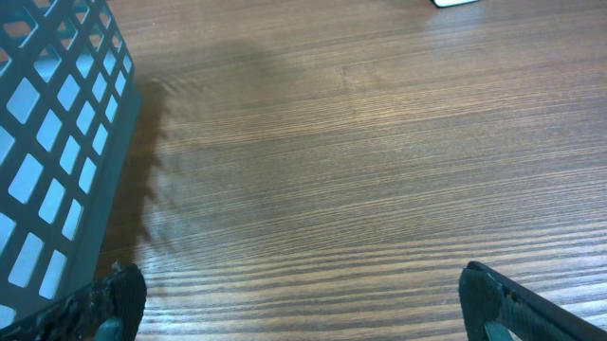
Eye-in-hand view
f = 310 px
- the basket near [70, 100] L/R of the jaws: left
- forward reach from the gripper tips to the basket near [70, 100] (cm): 14.0
